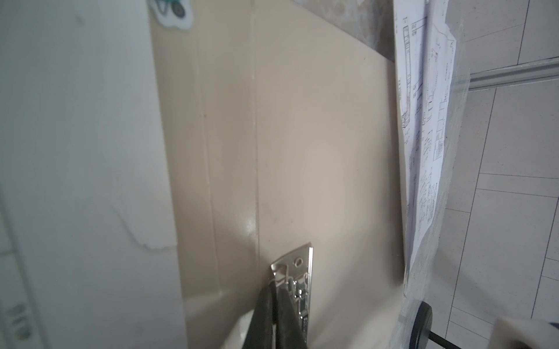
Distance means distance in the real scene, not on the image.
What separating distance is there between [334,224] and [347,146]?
48mm

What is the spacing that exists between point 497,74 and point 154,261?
2.467 ft

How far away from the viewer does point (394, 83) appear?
160 millimetres

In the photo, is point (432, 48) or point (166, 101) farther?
point (432, 48)

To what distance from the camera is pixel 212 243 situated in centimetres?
7.7

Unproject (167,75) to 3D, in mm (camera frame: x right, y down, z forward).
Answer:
(-31, -31, 59)

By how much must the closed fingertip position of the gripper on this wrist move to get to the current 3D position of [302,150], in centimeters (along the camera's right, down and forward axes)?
(1.6, -6.7, 0.5)

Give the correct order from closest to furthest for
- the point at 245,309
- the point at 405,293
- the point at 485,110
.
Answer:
the point at 245,309 → the point at 405,293 → the point at 485,110

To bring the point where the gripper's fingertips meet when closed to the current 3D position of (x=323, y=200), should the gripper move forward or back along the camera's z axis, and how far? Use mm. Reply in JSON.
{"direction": "forward", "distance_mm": 23}

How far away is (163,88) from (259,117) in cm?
3.5

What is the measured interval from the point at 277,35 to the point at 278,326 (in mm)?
105

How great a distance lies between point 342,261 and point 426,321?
466mm

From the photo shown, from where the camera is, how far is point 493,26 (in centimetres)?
35.5

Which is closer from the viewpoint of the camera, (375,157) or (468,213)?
(375,157)

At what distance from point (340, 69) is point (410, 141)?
0.451 ft

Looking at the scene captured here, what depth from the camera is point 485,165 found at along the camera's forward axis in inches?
19.33

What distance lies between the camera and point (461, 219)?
0.515 meters

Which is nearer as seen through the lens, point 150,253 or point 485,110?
point 150,253

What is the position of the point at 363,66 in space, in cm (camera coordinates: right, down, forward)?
(6.0, -7.2, 12.7)

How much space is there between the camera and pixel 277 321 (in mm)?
72

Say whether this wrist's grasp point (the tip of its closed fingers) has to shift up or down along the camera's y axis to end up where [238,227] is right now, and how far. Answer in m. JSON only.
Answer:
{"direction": "up", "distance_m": 0.033}

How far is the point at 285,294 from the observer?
0.085 meters

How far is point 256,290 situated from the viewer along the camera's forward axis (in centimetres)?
9.5

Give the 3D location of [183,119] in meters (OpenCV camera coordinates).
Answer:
(-0.028, -0.020, 0.063)

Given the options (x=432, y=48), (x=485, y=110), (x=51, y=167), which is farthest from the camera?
(x=485, y=110)

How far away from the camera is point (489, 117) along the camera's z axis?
489 mm

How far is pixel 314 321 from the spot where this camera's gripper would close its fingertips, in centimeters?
6.2
